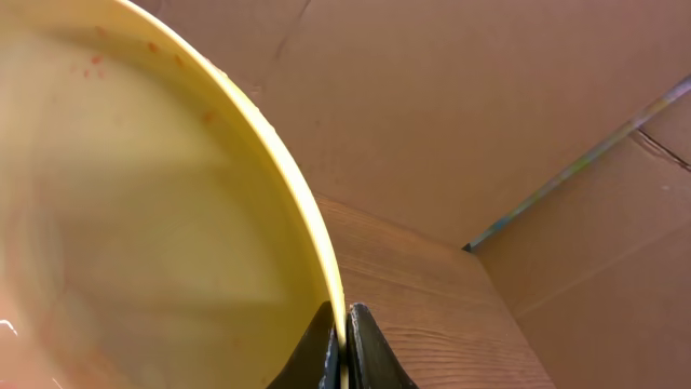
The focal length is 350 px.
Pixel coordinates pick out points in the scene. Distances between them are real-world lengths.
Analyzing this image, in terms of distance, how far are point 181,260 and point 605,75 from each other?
75.2cm

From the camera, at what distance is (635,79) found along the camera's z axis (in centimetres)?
63.5

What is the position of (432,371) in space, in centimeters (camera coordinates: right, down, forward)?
(13.0, 25.7, 50.3)

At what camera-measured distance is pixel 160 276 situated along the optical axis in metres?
0.126

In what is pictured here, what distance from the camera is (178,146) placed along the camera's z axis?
0.113 metres

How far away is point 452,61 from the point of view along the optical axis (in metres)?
0.538

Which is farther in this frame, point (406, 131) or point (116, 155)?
point (406, 131)

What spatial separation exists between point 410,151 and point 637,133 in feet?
1.552

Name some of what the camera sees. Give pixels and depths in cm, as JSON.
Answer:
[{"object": "plate", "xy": [141, 216], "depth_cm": 12.3}, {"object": "cardboard wall", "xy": [487, 97], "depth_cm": 59.7}]

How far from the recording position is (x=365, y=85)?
1.762 ft

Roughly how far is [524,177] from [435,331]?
40.2 centimetres

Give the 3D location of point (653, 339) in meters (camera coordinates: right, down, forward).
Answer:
(0.539, 0.254, 0.602)

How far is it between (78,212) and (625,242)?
843 mm

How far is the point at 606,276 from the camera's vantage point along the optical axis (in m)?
0.677

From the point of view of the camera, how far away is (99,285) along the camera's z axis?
0.443ft

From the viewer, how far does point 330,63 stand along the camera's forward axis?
19.73 inches

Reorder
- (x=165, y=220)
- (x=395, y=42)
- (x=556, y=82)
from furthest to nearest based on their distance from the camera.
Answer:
(x=556, y=82)
(x=395, y=42)
(x=165, y=220)

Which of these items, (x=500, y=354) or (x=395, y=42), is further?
(x=500, y=354)
